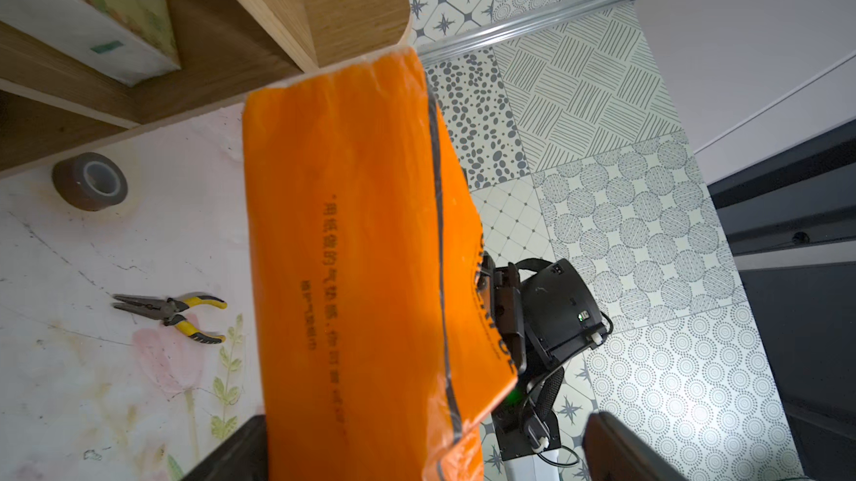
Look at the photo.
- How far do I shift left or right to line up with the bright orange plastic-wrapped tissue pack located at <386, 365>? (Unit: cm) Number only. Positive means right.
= -1.1
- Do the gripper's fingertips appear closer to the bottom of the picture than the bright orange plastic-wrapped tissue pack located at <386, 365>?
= yes
